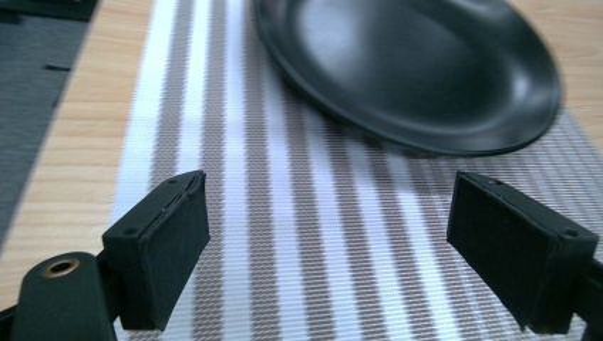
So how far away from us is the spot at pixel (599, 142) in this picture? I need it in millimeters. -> 220 millimeters.
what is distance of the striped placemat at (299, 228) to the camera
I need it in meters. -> 0.15 meters.
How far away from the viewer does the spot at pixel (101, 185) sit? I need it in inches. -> 6 inches.
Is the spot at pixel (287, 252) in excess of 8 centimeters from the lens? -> Yes.
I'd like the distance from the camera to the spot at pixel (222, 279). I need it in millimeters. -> 129 millimeters.
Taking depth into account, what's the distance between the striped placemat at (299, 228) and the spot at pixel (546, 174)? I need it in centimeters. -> 17 centimeters.
